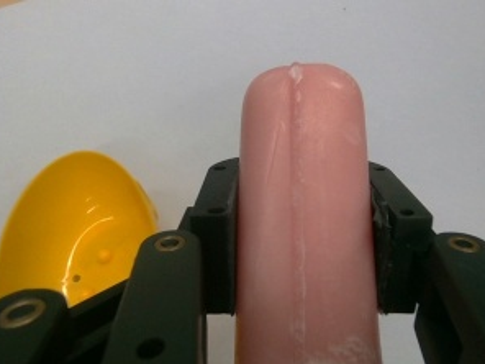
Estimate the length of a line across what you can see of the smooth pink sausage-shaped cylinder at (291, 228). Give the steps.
Actual span: about 3.1 cm
Edge pixels: (238, 228), (371, 228)
Apparent span = 371 - 238 = 133 px
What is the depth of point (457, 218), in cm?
23.1
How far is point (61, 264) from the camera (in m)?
0.181
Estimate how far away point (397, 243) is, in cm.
7.8
